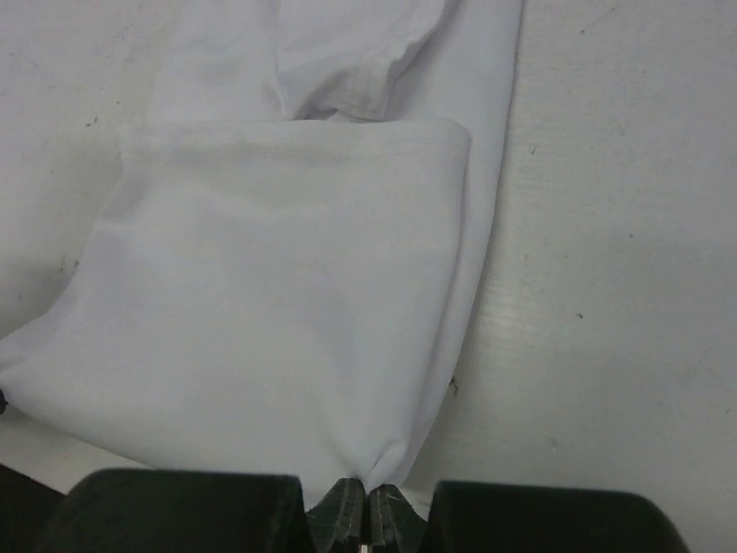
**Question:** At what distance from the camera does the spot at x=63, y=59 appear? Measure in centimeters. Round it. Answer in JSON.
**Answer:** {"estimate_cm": 28}

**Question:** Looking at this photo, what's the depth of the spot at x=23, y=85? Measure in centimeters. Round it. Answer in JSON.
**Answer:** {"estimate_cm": 29}

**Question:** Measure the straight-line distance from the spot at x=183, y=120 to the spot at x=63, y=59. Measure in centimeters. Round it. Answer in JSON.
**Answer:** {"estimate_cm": 11}

